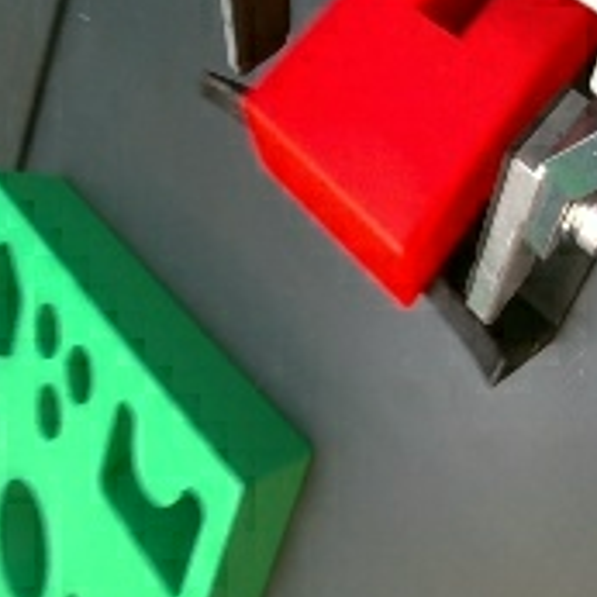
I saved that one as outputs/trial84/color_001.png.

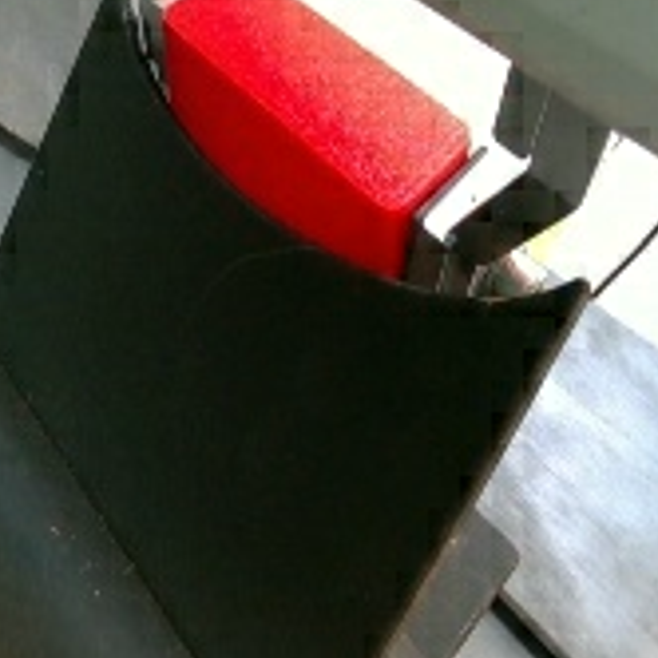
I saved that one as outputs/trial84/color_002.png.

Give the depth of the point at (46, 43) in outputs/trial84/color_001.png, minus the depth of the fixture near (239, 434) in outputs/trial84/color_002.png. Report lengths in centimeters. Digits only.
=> 24.4
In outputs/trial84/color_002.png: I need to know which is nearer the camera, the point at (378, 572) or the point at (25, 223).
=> point at (378, 572)
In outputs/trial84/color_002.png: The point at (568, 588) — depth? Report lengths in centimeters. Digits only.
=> 30.5
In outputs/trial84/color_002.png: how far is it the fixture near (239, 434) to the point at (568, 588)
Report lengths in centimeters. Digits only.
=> 24.7
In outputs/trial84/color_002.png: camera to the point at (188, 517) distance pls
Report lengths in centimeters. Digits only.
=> 11.4
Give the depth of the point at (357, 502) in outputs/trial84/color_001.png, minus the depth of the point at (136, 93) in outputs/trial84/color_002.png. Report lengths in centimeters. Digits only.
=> 10.5
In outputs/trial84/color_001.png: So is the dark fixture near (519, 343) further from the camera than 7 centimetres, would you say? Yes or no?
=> Yes.
